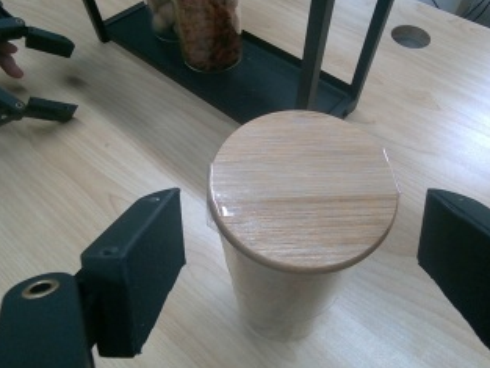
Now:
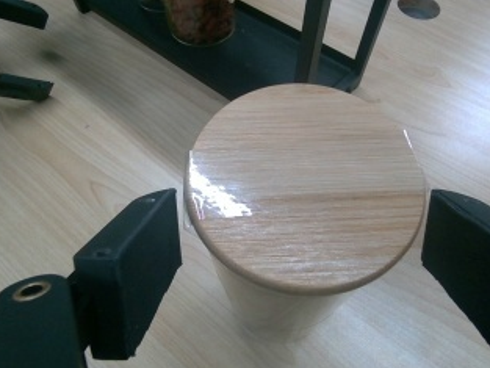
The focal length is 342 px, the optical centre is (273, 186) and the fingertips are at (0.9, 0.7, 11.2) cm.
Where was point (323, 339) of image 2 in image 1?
[322, 339]
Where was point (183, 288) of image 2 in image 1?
[194, 292]
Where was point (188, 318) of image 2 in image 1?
[198, 319]
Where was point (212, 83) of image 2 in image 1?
[221, 106]
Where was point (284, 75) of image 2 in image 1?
[286, 99]
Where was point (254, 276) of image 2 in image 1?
[262, 258]
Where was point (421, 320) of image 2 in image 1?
[413, 322]
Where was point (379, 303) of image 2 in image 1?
[373, 306]
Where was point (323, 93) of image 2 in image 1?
[318, 117]
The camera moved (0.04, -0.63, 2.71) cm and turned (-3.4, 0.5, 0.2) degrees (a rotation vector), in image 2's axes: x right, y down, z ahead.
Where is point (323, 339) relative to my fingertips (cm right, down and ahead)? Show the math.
In image 1: (322, 339)
Lens distortion: small
Without the rotation = (322, 339) rotated by (3.4, -0.5, -0.2) degrees = (318, 315)
Shift in y = 315 - 339 = -24 px
Pixels from centre = 315 - 186 = 129 px
Depth = (focal length * move down - pixels from centre * move ahead) / shift = (342 * (-0.63) - 129 * 2.71) / (-24) = (-215.46 - 349.59) / (-24) = -565.05 / (-24) = 23.5 cm
Right of the camera = (x - centre x) * depth / focal length = (323 - 273) * 23.5 / 342 = 3.4 cm
Down from the camera = (y - centre y) * depth / focal length = (339 - 186) * 23.5 / 342 = 10.5 cm
Offset = (right, down, depth) - fingertips = (3.4, 10.5, 23.5) - (0.9, 0.7, 11.2) = (2.5, 9.8, 12.3) cm
Would the fingertips close on that exact spot? no
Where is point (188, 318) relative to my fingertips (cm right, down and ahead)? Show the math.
In image 1: (198, 319)
Lens distortion: small
Without the rotation = (198, 319) rotated by (3.4, -0.5, -0.2) degrees = (197, 297)
Shift in y = 297 - 318 = -21 px
Pixels from centre = 297 - 186 = 111 px
Depth = (focal length * move down - pixels from centre * move ahead) / shift = (342 * (-0.63) - 111 * 2.71) / (-21) = (-215.46 - 300.81) / (-21) = -516.27 / (-21) = 24.6 cm
Right of the camera = (x - centre x) * depth / focal length = (188 - 273) * 24.6 / 342 = -6.1 cm
Down from the camera = (y - centre y) * depth / focal length = (318 - 186) * 24.6 / 342 = 9.5 cm
Offset = (right, down, depth) - fingertips = (-6.1, 9.5, 24.6) - (0.9, 0.7, 11.2) = (-7.0, 8.8, 13.4) cm
Would the fingertips close on that exact spot? no
